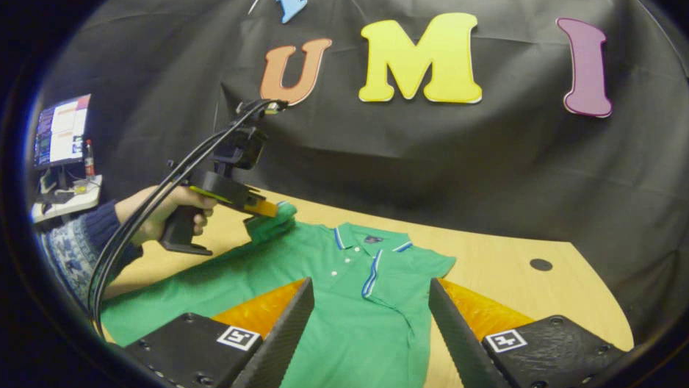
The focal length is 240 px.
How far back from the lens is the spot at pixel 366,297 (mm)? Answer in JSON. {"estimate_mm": 313}
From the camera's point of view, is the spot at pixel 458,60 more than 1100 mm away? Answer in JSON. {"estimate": false}
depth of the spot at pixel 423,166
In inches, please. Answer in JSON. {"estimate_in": 23.1}
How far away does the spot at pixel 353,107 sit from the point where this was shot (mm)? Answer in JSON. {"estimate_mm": 652}
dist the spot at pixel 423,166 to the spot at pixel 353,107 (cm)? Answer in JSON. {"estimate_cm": 28.6}
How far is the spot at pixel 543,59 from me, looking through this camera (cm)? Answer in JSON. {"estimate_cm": 30.5}
